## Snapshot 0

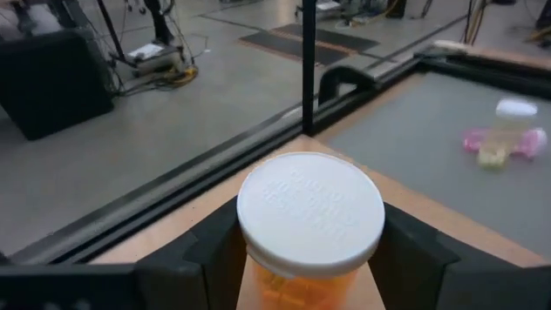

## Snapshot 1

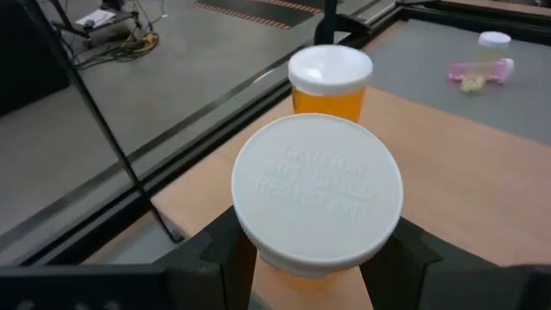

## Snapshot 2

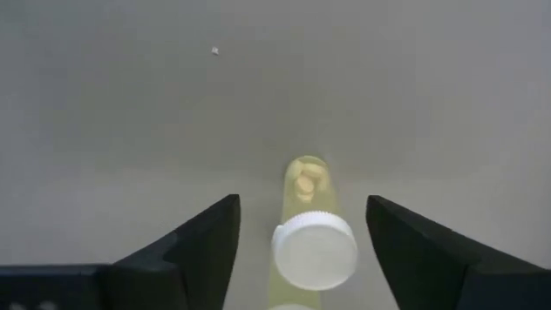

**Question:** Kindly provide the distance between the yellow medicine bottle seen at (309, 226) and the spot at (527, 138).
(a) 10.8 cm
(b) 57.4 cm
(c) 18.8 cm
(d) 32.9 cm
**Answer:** (a) 10.8 cm

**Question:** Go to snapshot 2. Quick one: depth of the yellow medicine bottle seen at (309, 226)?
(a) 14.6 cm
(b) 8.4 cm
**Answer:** (b) 8.4 cm

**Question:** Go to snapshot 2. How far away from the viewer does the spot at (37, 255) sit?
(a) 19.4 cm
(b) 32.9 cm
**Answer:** (a) 19.4 cm

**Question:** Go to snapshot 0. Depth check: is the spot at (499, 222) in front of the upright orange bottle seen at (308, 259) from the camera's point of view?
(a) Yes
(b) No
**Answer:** (b) No

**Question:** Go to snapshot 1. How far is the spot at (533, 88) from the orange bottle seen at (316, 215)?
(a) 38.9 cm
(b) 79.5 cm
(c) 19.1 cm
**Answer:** (a) 38.9 cm

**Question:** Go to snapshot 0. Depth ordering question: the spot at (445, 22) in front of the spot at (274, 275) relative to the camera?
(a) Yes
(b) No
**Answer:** (b) No

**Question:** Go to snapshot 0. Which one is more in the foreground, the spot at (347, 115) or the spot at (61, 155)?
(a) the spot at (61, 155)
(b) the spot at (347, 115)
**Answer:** (b) the spot at (347, 115)

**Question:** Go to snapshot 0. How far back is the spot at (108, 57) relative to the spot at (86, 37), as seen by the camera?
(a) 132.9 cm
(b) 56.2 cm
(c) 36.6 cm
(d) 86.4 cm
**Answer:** (d) 86.4 cm

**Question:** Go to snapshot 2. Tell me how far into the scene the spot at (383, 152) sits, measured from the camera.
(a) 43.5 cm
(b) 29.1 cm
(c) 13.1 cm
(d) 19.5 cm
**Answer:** (c) 13.1 cm

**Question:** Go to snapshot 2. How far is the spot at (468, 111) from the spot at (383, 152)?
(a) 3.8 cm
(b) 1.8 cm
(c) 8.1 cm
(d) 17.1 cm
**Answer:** (a) 3.8 cm

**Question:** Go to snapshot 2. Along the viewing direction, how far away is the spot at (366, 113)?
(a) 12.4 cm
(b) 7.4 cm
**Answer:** (a) 12.4 cm

